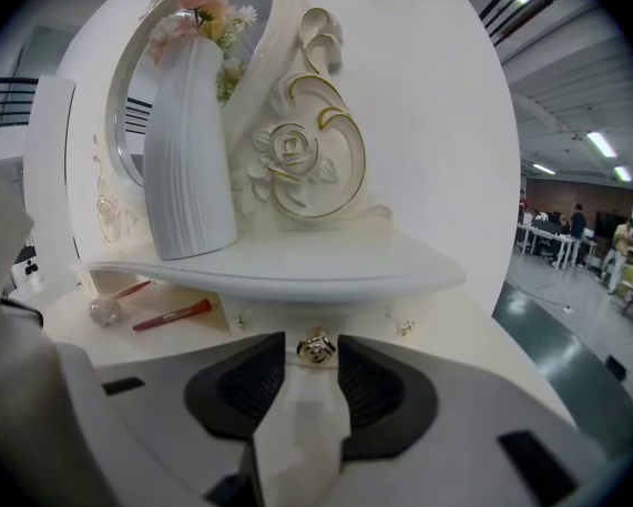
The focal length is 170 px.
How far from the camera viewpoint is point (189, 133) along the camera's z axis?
106 millimetres

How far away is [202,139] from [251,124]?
0.276 feet

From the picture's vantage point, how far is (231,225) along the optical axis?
16.8 cm

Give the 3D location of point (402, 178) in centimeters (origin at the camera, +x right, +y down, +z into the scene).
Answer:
(10.4, -9.1, 17.9)

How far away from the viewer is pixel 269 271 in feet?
0.325

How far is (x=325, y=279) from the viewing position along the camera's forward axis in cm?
8.6

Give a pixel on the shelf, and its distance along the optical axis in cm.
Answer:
[300,270], 9.9 cm

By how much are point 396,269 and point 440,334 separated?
122mm

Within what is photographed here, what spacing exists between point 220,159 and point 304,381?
0.215 m

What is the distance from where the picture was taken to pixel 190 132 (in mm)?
107

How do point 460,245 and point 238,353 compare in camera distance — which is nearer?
point 238,353

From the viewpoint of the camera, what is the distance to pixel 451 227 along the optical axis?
19.3 cm

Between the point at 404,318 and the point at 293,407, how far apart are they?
100 mm

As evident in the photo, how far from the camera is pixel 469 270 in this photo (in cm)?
20.9

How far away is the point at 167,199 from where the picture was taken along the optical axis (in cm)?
11.2

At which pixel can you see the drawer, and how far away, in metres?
[357, 316], 0.100 metres

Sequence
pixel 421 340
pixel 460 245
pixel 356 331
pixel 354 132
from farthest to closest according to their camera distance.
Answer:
pixel 460 245, pixel 354 132, pixel 421 340, pixel 356 331

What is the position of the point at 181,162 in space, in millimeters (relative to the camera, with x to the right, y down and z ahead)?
(-115, -78, 109)

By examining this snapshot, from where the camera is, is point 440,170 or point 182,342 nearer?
point 182,342
